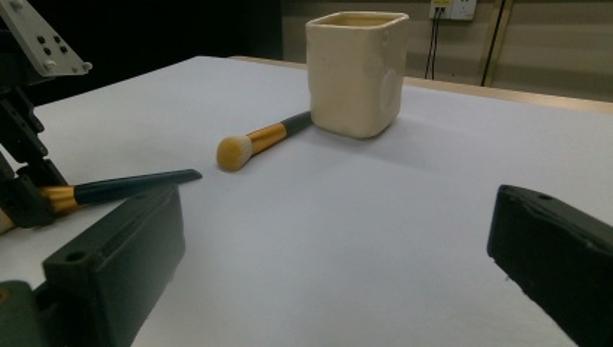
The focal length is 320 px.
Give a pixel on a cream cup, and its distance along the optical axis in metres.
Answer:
(354,71), 0.280 metres

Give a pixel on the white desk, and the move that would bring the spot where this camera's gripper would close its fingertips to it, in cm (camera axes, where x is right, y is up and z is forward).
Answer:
(326,239), offset (0.5, -3.8, 10.1)

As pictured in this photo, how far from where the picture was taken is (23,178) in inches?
8.82

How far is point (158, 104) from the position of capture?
1.479 ft

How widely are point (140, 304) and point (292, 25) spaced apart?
166.0cm

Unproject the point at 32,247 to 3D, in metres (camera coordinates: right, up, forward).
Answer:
(-0.197, -0.054, 0.225)

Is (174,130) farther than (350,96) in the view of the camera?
Yes

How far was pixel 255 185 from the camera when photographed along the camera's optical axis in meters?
0.270

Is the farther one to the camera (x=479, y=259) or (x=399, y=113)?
(x=399, y=113)

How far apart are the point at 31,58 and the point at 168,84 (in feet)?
1.113

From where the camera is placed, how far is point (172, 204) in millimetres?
82

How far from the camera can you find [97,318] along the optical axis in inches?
2.18

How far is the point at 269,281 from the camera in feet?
0.618

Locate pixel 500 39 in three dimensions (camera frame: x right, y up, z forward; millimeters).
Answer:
(783, 534, 1251)

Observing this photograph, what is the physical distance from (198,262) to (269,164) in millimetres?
119

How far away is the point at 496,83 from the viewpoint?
1339mm

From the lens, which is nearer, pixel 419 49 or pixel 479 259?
pixel 479 259

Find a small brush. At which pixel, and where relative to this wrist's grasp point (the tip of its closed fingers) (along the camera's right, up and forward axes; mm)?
(262, 138), offset (-52, 41, 198)

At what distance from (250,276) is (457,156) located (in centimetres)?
21.1

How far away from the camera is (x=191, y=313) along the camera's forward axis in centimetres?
17.4
